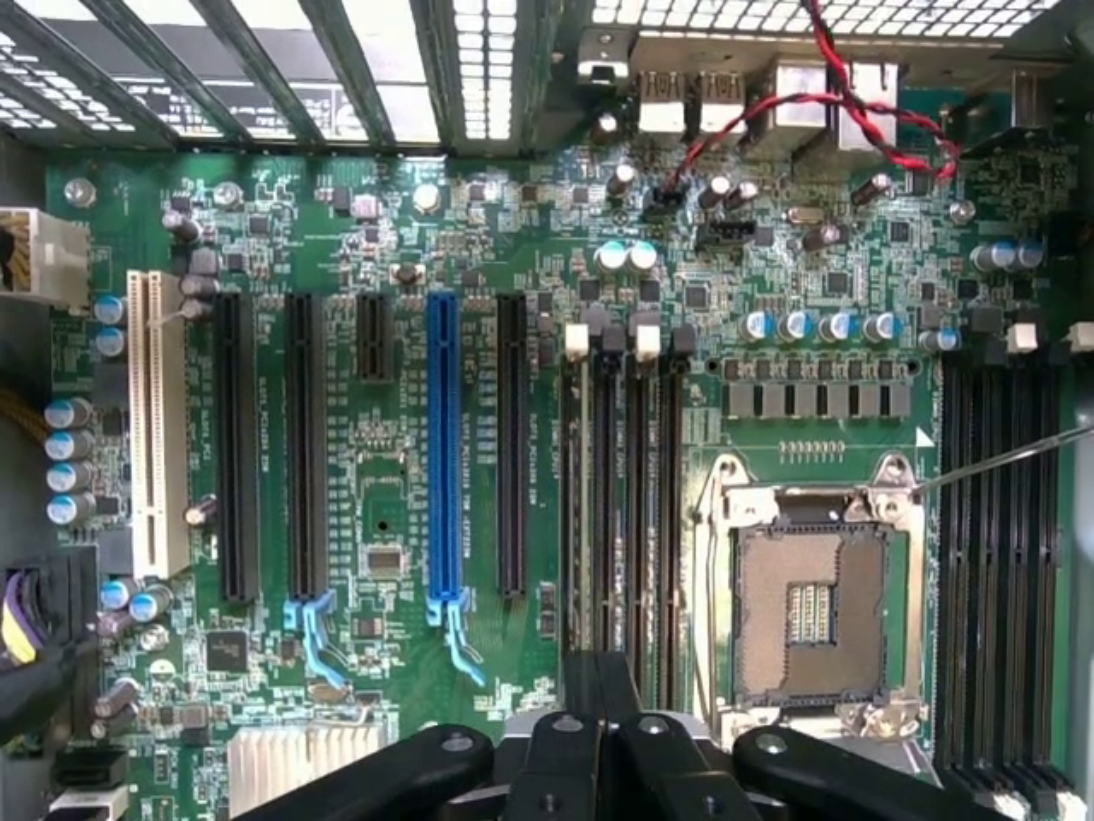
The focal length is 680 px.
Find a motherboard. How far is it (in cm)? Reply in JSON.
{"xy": [438, 426], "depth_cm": 19.9}
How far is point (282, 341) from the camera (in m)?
0.203
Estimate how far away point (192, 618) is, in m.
0.204
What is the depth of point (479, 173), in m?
0.206
